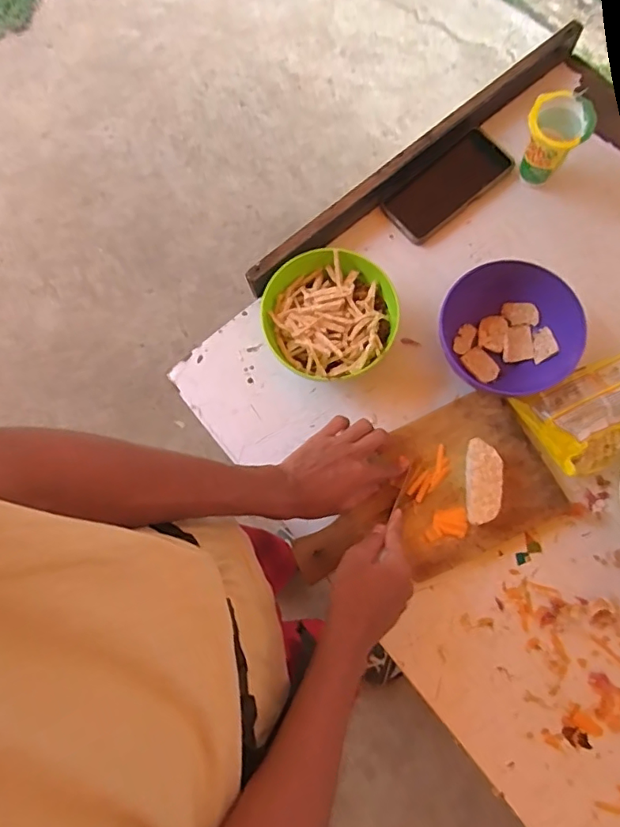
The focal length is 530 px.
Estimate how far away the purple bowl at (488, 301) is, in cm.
59.8
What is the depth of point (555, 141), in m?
0.61
